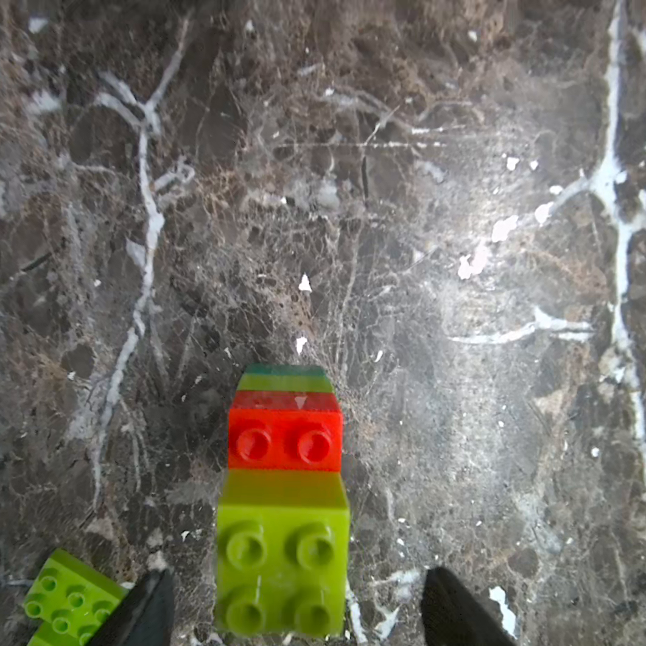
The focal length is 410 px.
* **the square lime brick at pixel (282, 516) width, estimated (inches):** 1.2
* **depth of the square lime brick at pixel (282, 516) (inches):** 3.8
